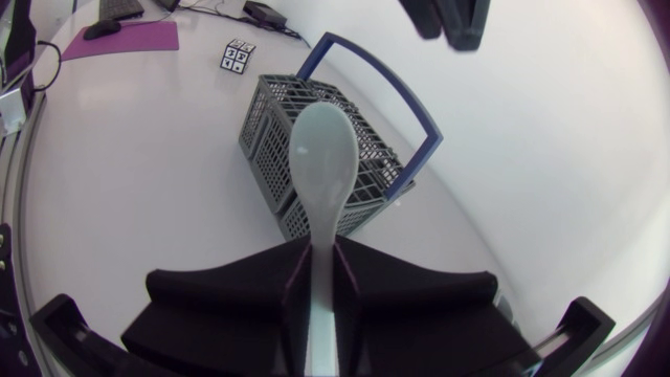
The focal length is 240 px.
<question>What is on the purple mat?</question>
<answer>Mouse</answer>
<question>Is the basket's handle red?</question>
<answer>No, the basket's handle is blue.</answer>
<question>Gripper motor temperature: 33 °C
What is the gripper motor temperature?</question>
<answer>The gripper motor temperature is 33 °C.</answer>
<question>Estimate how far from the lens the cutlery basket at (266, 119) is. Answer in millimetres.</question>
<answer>Approximately 293 mm.</answer>
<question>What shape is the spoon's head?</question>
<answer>The spoon's head is oval.</answer>
